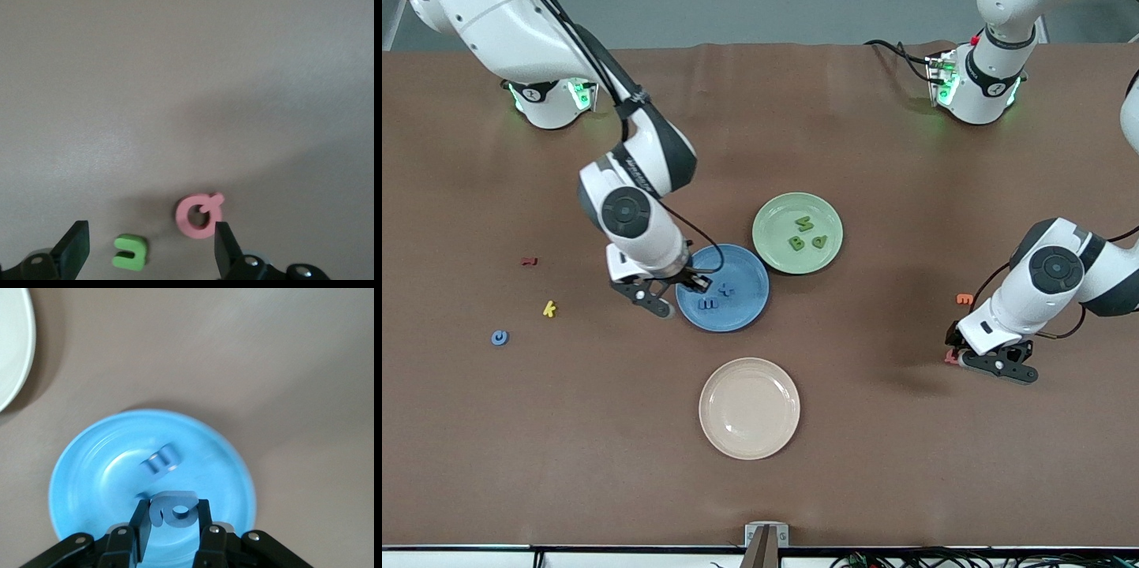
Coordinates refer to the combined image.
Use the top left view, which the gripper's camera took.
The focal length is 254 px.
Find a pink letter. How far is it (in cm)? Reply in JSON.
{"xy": [198, 215], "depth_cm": 19.1}
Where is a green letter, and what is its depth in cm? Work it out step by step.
Pixel: (131, 253)
Opposite edges: (127, 269), (133, 234)
Apparent size = sqrt((133 - 127)^2 + (269 - 234)^2) = 36 px
True size: about 2.6 cm
Depth = focal length * true size / apparent size = 254 * 2.6 / 36 = 18.3 cm
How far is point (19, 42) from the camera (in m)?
0.20
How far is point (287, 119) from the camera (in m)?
0.18
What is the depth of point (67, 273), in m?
0.12
